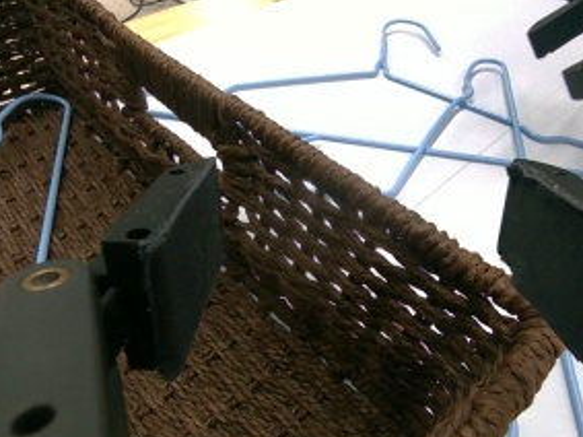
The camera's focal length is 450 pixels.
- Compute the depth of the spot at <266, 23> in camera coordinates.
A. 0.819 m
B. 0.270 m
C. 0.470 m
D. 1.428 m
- C
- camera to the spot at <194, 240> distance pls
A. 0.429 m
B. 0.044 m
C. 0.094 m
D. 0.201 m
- C
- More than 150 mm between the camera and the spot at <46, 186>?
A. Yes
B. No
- A
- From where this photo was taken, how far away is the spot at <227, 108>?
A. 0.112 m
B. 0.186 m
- B
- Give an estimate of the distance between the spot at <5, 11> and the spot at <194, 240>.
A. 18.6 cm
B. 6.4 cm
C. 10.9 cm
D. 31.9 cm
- D
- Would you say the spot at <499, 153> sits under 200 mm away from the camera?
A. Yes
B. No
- B
